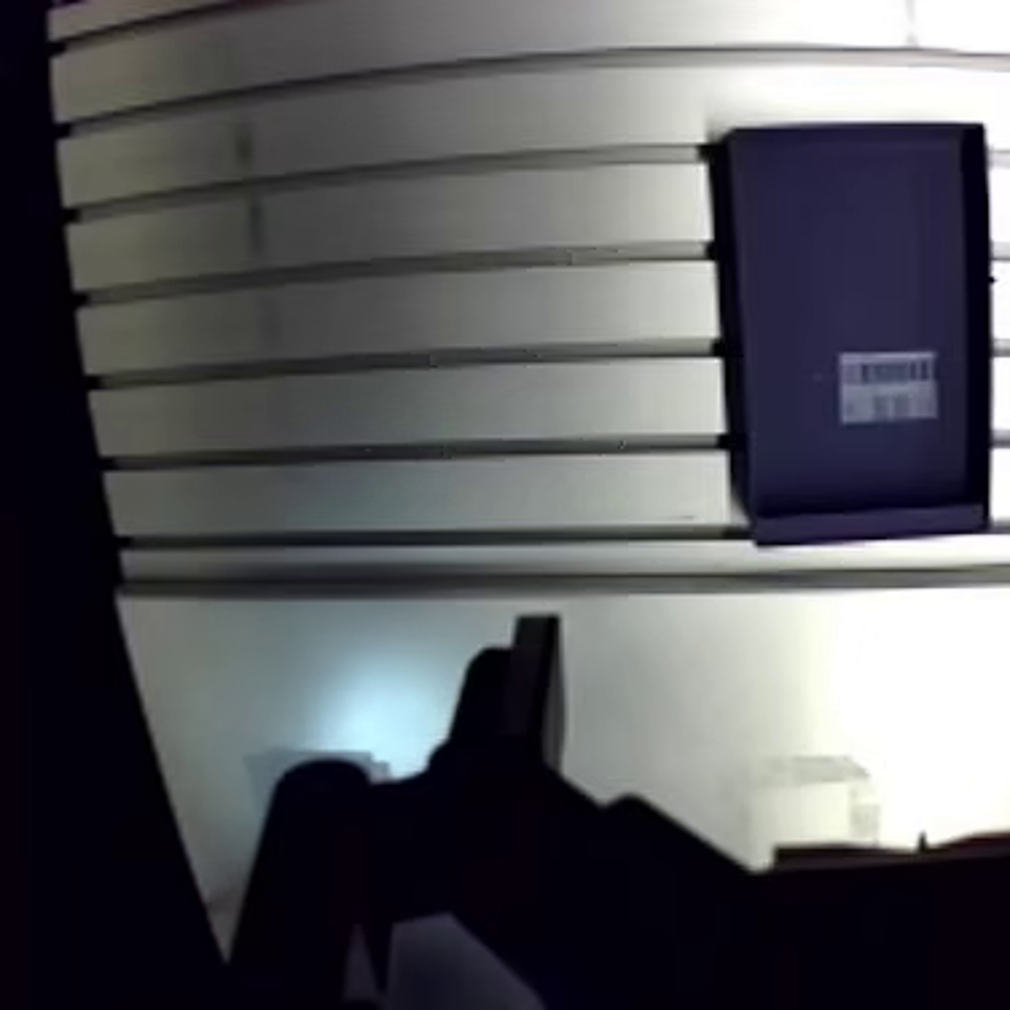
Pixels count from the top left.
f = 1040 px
**Whats the length of the flat dark rectangular tray
(A) 209 mm
(B) 134 mm**
A

**To pick up the flat dark rectangular tray, how wide is it across?
(A) 86 mm
(B) 54 mm
(C) 137 mm
(D) 218 mm**
C

**How long would a straight line from the flat dark rectangular tray located at [855, 326] to the slotted table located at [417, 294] be?
(A) 66 mm
(B) 224 mm
(C) 122 mm**
B

**What depth would a depth sensor at the camera report for the slotted table?
(A) 1095 mm
(B) 517 mm**
B

